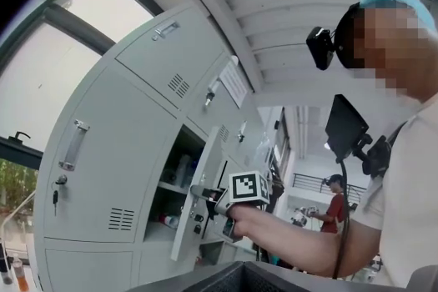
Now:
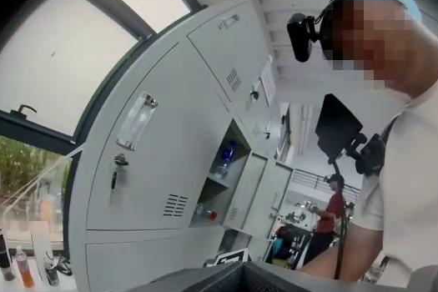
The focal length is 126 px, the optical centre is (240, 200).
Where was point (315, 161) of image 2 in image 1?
[318, 164]
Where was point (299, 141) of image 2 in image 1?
[299, 145]
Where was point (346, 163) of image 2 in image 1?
[352, 163]
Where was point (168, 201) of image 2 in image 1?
[111, 215]
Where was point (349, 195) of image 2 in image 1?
[355, 196]
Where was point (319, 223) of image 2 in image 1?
[322, 227]
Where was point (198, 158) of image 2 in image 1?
[140, 170]
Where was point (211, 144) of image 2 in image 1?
[156, 154]
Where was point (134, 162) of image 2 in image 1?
[74, 180]
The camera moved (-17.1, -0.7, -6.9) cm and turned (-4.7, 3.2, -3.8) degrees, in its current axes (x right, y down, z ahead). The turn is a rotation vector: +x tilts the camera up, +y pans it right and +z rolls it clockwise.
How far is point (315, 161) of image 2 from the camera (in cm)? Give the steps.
In image 1: (318, 164)
Lens distortion: too large to triangulate
Depth by eye ≈ 566.2 cm
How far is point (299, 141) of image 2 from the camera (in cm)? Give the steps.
In image 1: (299, 145)
Lens distortion: too large to triangulate
Depth by eye ≈ 551.9 cm
